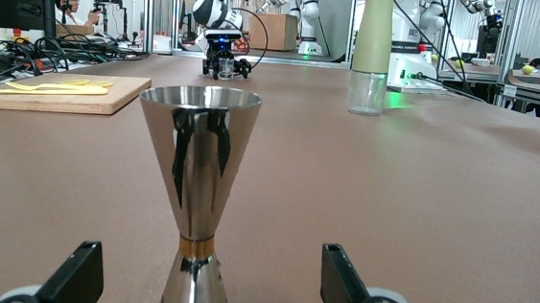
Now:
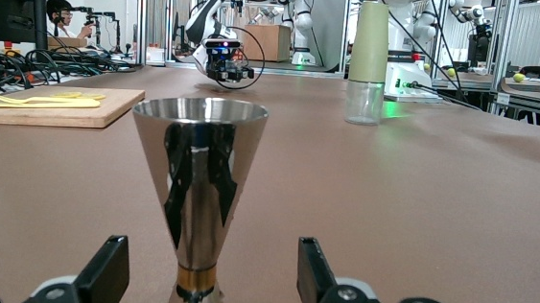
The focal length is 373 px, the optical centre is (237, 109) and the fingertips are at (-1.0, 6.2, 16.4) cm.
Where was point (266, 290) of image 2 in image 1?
[262, 265]
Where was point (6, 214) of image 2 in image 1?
[20, 194]
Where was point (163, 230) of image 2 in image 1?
[168, 210]
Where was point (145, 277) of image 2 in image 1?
[150, 252]
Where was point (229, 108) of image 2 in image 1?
[227, 96]
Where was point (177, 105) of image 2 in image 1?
[180, 93]
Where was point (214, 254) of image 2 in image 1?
[212, 226]
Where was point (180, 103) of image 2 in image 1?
[183, 90]
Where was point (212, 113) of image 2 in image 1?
[212, 100]
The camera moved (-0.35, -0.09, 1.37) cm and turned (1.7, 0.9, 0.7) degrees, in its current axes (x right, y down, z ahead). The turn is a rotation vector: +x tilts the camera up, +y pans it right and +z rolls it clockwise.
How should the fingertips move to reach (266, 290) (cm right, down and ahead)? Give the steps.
Same point in image 1: (262, 265)
Lens distortion: small
With the camera's turn undone = (262, 265) rotated by (-1.7, -0.9, -0.7) degrees = (258, 278)
Disparity in y = 278 − 290 = -12 px
Pixels from centre = 278 − 109 = 169 px
Depth = (focal length × move down − pixels from centre × move ahead) ÷ disparity = (373 × (-0.09) − 169 × 1.37) ÷ (-12) = (-33.57 − 231.53) ÷ (-12) = -265.1 ÷ (-12) = 22.1 cm
Right of the camera = (x − centre x) × depth ÷ focal length = (266 − 237) × 22.1 ÷ 373 = 1.7 cm
Down from the camera = (y − centre y) × depth ÷ focal length = (290 − 109) × 22.1 ÷ 373 = 10.7 cm
From the fingertips = (right, down, depth) − fingertips = (1.7, 10.7, 22.1) − (-1.0, 6.2, 16.4) = (2.7, 4.5, 5.7) cm
Is that point where the fingertips would close? no
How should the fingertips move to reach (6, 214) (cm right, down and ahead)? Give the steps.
Same point in image 1: (20, 194)
Lens distortion: small
With the camera's turn undone = (20, 194) rotated by (-1.7, -0.9, -0.7) degrees = (12, 209)
Disparity in x = 12 − 6 = 6 px, too small to triangulate
Estimated depth ≈ 28.0 cm
Right of the camera ≈ -17.6 cm
Down from the camera ≈ 8.0 cm
From the fingertips = (right, down, depth) − fingertips = (-17.6, 8.0, 28.0) − (-1.0, 6.2, 16.4) = (-16.6, 1.8, 11.6) cm
Is that point where the fingertips would close? no
